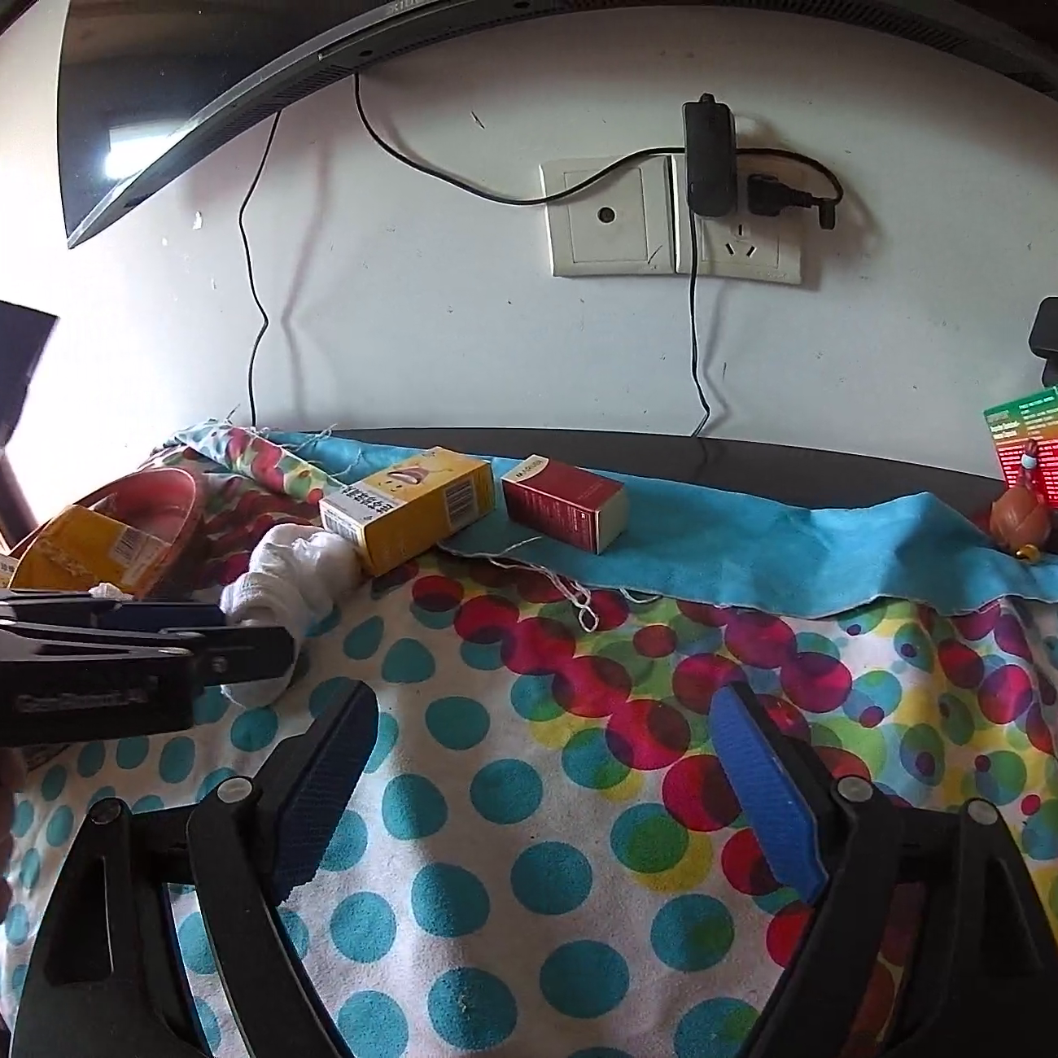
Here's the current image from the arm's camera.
What gripper opening do I need for the red box at pixel x=552, y=497, in mm? Roughly is fine.
Answer: About 38 millimeters across.
Roughly how long would you say the red box at pixel x=552, y=497 is, in mm? Roughly is fine.
Answer: I make the red box at pixel x=552, y=497 about 68 millimeters.
The polka-dot cloth at pixel x=543, y=872 and the red box at pixel x=552, y=497: which one is nearer to the camera?
Answer: The polka-dot cloth is closer.
